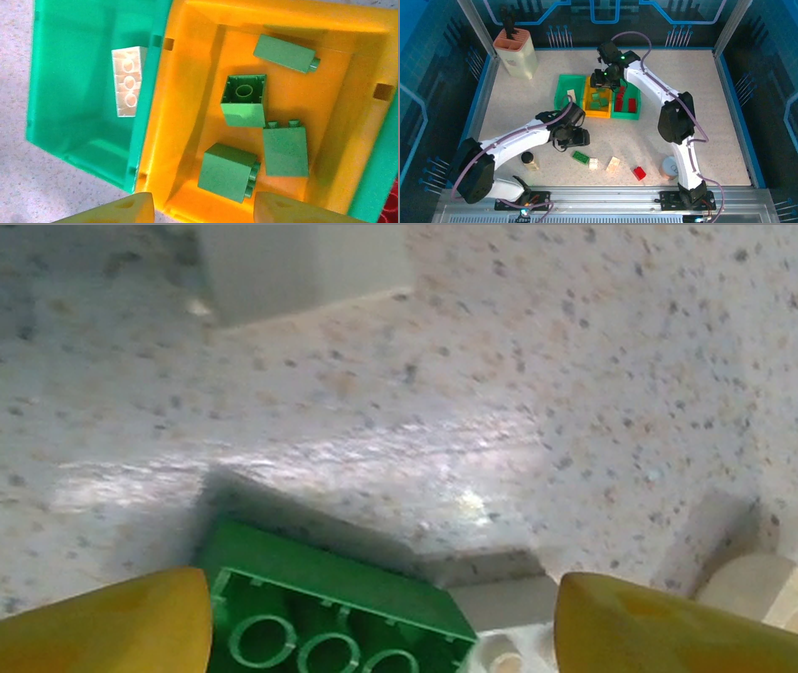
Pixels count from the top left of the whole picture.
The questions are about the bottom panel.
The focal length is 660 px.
- how should u move the fingers to reach the green lego at pixel (333, 655) (side, height, depth)
Use cm. Use a full sentence.
- Expressed in the hand's own frame, the displacement to the green lego at pixel (333, 655) is 1.0 centimetres to the left, 5.2 centimetres down and 3.4 centimetres forward.
